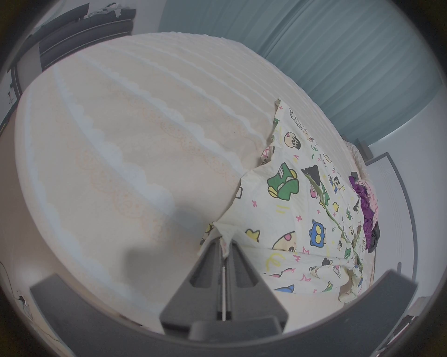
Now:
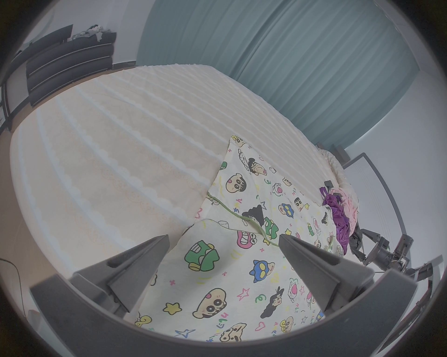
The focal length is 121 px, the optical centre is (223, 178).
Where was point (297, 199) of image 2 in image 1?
[336, 178]
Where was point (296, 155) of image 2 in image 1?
[328, 138]
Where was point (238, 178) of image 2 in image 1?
[293, 136]
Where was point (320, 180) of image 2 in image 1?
[348, 169]
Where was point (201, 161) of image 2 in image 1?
[250, 112]
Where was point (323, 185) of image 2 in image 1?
[351, 174]
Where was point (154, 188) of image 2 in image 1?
[200, 125]
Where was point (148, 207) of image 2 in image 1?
[192, 146]
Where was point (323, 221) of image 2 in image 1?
[355, 208]
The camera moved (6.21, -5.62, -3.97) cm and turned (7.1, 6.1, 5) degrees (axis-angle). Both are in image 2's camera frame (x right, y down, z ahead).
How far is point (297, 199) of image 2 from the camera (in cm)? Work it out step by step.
Match in image 1: (336, 178)
Lens distortion: too large to triangulate
Depth ≈ 34.0 cm
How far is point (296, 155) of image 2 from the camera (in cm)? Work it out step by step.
Match in image 1: (328, 138)
Lens distortion: too large to triangulate
Depth ≈ 57.5 cm
